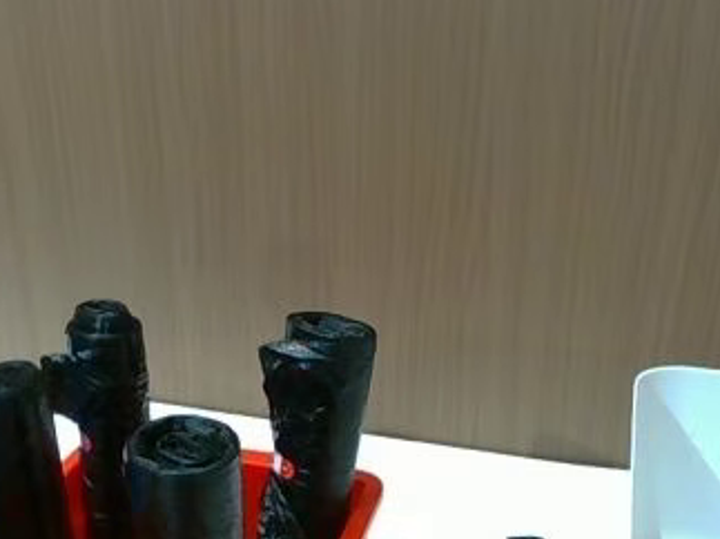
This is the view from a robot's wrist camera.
Operator: Please report the distance between the lens and point (x=654, y=219).
Robot: 0.560m
Operator: Can you tell how far point (x=616, y=165) is from the camera?
Robot: 0.555m
Operator: What's the depth to point (x=293, y=433)?
Robot: 0.429m
Operator: How far does point (x=469, y=203) lie from the point of view of this shot?
Robot: 0.587m
Operator: How far away from the viewer does point (x=627, y=188) sit?
Robot: 0.558m
Operator: Camera distance of point (x=438, y=332)?
Robot: 0.622m
